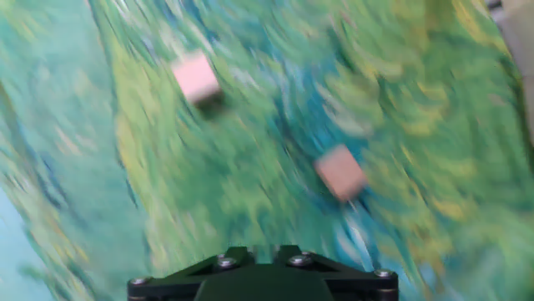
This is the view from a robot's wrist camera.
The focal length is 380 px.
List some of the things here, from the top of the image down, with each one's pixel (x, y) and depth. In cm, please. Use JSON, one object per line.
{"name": "pink cube", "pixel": [195, 77], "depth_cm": 31.1}
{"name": "pink cube", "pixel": [338, 169], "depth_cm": 31.5}

